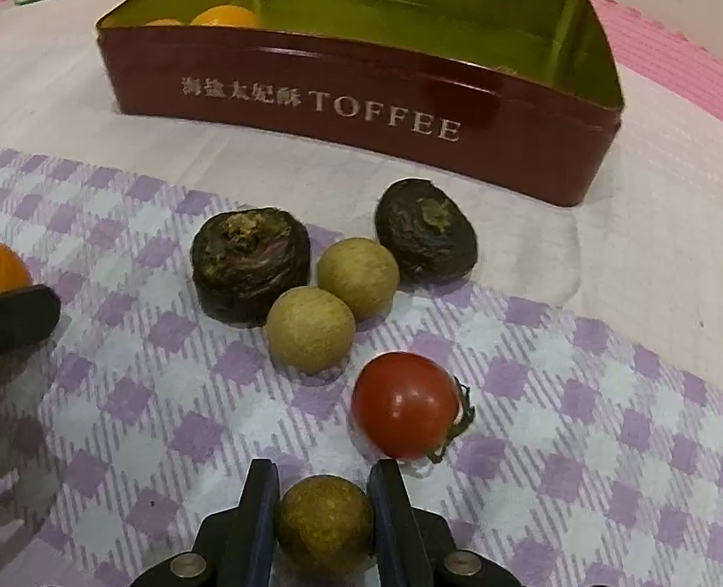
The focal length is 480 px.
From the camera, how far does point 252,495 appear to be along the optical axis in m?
0.09

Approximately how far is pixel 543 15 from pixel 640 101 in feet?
0.28

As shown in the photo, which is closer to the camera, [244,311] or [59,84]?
[244,311]

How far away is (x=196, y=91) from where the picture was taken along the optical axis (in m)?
0.19

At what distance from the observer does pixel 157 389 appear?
134mm

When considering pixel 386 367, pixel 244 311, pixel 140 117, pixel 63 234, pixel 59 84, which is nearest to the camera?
pixel 386 367

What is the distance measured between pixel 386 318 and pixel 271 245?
43 millimetres

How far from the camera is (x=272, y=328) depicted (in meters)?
0.13

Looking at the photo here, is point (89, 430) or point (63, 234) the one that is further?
point (63, 234)

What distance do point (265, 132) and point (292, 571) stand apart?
0.572 ft

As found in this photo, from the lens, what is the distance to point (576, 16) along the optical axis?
0.25 meters

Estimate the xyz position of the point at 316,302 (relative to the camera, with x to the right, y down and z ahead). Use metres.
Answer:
(-0.012, 0.002, 0.130)

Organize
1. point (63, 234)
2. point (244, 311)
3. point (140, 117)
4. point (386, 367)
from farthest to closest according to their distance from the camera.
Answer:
point (140, 117)
point (63, 234)
point (244, 311)
point (386, 367)

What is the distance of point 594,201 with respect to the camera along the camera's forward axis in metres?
0.19

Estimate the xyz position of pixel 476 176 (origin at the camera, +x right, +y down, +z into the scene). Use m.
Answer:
(0.048, -0.050, 0.191)

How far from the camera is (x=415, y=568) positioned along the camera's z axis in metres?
0.07

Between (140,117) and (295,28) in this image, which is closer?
(140,117)

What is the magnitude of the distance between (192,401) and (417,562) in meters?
0.09

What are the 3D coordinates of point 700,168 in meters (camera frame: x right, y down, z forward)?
(0.201, -0.081, 0.224)

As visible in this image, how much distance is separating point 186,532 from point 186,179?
136 millimetres

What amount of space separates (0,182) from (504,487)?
10.06 inches

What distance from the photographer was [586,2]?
0.746ft

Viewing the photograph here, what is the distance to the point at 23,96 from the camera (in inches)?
9.03
